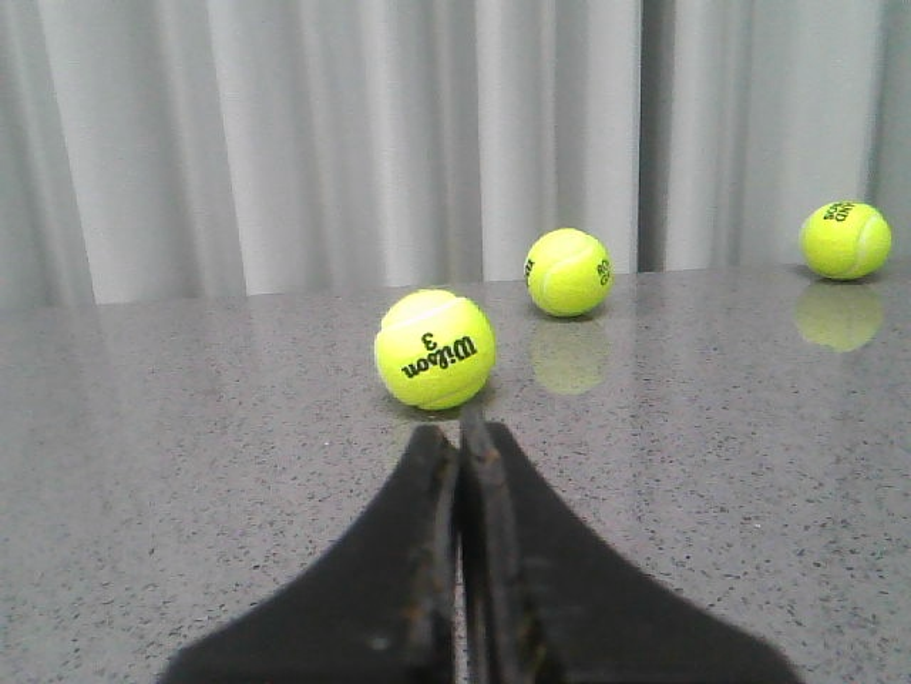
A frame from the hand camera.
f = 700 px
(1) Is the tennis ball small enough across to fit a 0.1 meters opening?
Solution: yep
